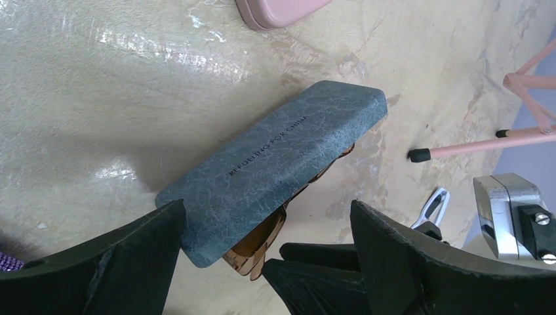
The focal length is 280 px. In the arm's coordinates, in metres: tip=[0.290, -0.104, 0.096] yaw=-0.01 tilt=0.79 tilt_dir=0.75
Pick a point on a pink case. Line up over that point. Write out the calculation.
Pink case: pixel (267, 14)
Spot straight below the gripper: (264, 204)
Gap right in the picture ≈ 0.039 m
Gap up in the picture ≈ 0.100 m
Picture right, in the arm's axes = (cos(yaw), sin(yaw)) = (cos(-0.01), sin(-0.01)) = (1.000, -0.010)
Picture up, in the arm's axes = (-sin(yaw), cos(yaw)) = (0.010, 1.000)
Move = gap right × picture right + gap up × picture up = 0.039 × (1.000, -0.010) + 0.100 × (0.010, 1.000) = (0.040, 0.100) m
Goal = tip + move = (0.290, -0.104) + (0.040, 0.100) = (0.330, -0.004) m
Length of the move = √(0.040² + 0.100²) = 0.108 m
Lined up already (within 0.02 m)? 0.108 ≥ 0.02, so no
